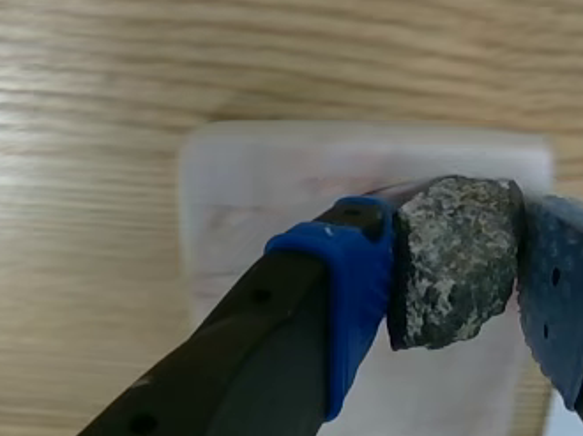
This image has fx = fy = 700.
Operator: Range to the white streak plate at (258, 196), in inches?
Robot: The distance from the camera to the white streak plate at (258, 196) is 4.4 in.
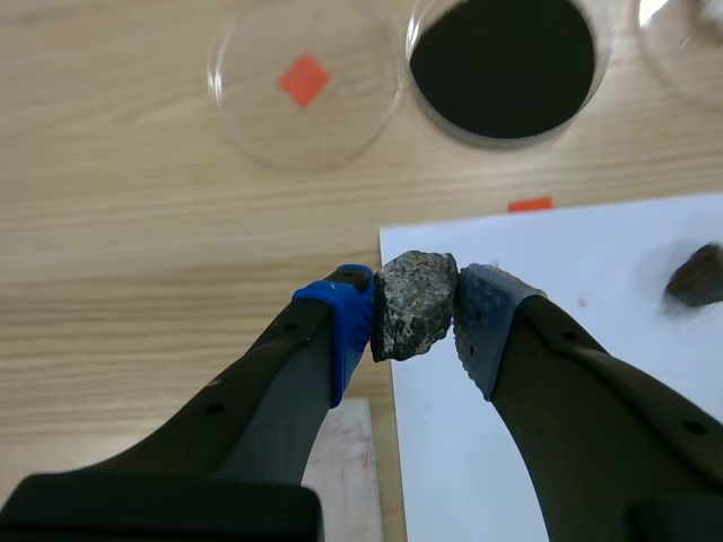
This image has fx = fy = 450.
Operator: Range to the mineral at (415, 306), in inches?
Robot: The distance from the camera to the mineral at (415, 306) is 5.0 in.
